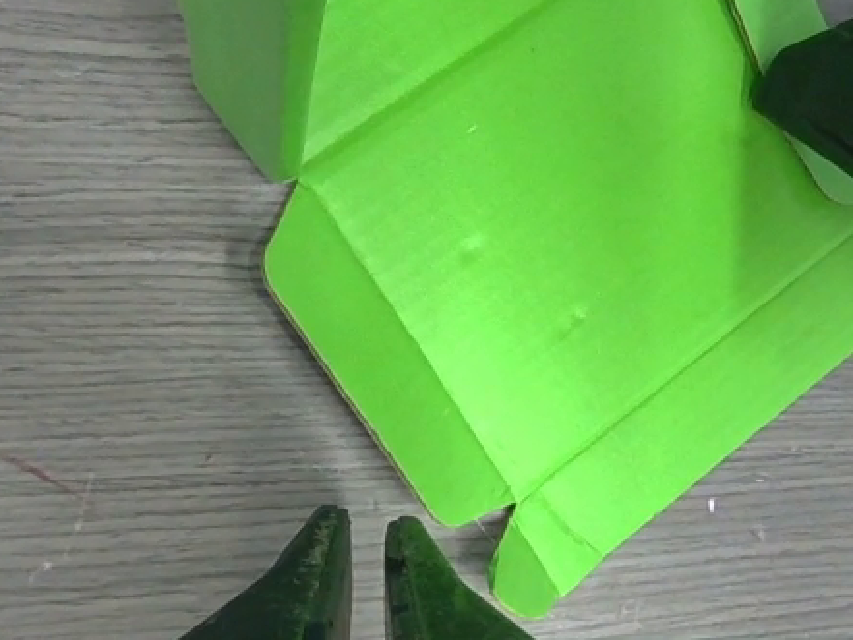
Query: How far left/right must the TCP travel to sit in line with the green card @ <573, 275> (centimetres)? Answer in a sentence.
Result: With respect to the gripper tips, the lateral displacement of the green card @ <573, 275> is 4.3 cm right.
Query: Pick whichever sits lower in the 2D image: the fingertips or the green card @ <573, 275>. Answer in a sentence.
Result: The fingertips are lower in the 2D image.
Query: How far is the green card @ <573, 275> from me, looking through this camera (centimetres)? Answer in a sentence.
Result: Relative to the camera, the green card @ <573, 275> sits at a depth of 17.3 cm.
